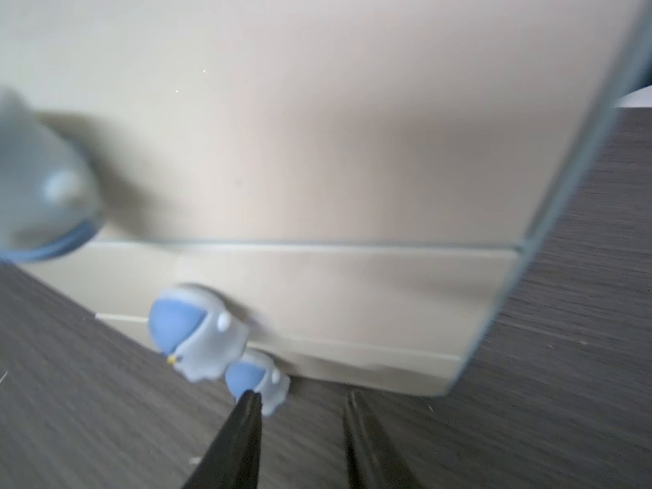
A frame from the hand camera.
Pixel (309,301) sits 84 mm from the camera.
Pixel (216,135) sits 47 mm from the camera.
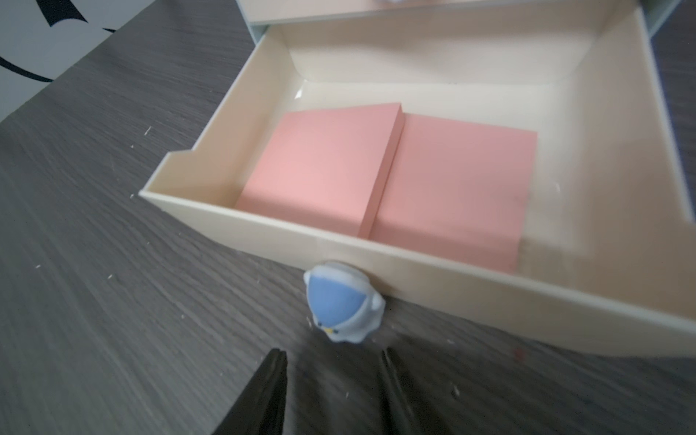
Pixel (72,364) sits 122 mm from the camera.
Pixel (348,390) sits 96 mm from the camera.
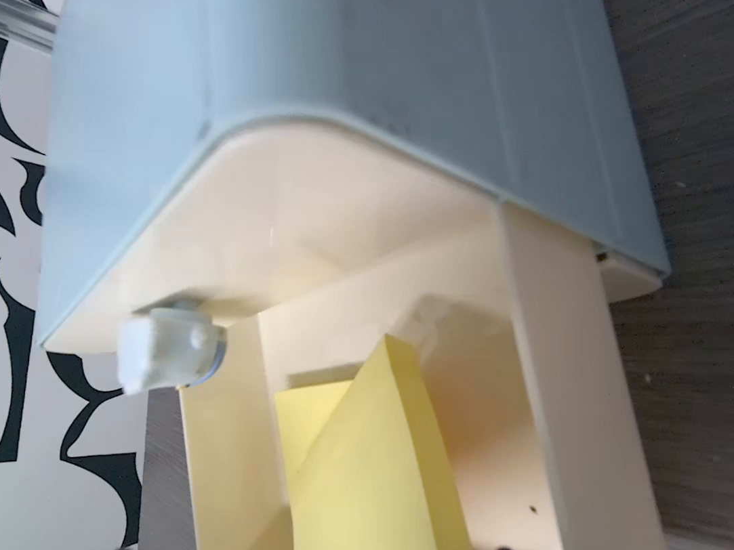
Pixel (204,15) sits 71 mm from the camera.
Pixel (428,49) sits 85 mm from the camera.
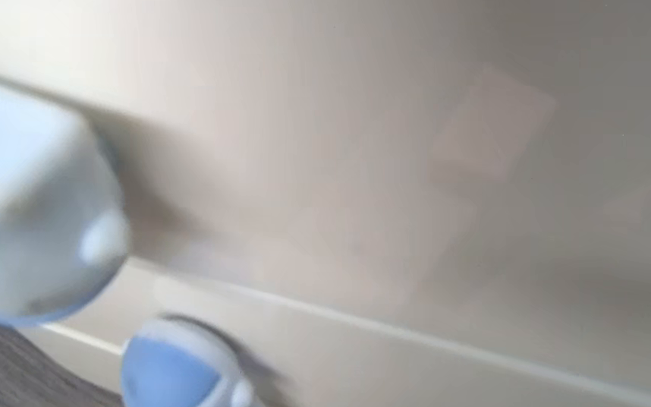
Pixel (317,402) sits 101 mm from the camera.
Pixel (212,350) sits 87 mm from the camera.
